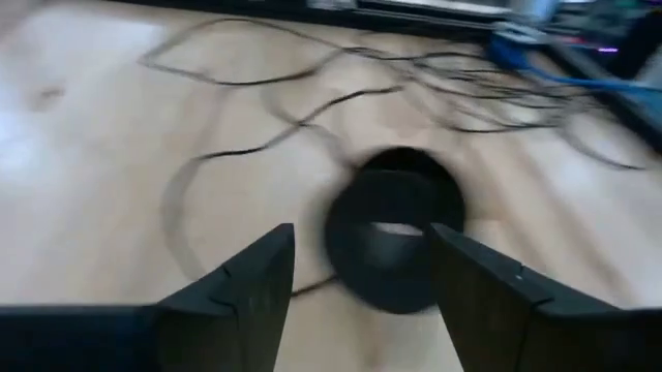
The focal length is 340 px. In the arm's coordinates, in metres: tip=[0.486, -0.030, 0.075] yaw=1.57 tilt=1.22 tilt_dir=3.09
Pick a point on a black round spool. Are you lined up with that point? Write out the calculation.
Black round spool: at (403, 191)
Going straight down, the gripper lands at: (330, 343)
Gap right in the picture ≈ 0.050 m
Gap up in the picture ≈ 0.102 m
Picture right, in the arm's axes = (cos(yaw), sin(yaw)) = (cos(1.57), sin(1.57)) = (0.001, 1.000)
Picture up, in the arm's axes = (-sin(yaw), cos(yaw)) = (-1.000, 0.001)
Move = gap right × picture right + gap up × picture up = 0.050 × (0.001, 1.000) + 0.102 × (-1.000, 0.001) = (-0.102, 0.050) m
New position = tip + move = (0.486, -0.030) + (-0.102, 0.050) = (0.384, 0.020) m
Distance to move = √((-0.102)² + 0.050²) = 0.114 m
Lined up (within 0.02 m)? 0.114 ≥ 0.02, so no
